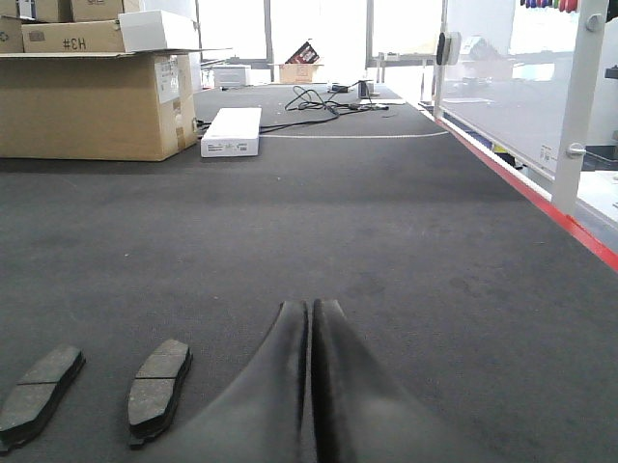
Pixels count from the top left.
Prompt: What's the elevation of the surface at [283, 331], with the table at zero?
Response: Its height is 206 mm.

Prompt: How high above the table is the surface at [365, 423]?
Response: It's 212 mm up.

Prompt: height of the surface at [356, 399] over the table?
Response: Its height is 210 mm.

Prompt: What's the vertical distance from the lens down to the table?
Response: It's 265 mm up.

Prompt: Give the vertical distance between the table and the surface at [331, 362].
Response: Its height is 208 mm.

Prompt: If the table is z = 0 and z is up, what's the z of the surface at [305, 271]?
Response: Its height is 0 mm.

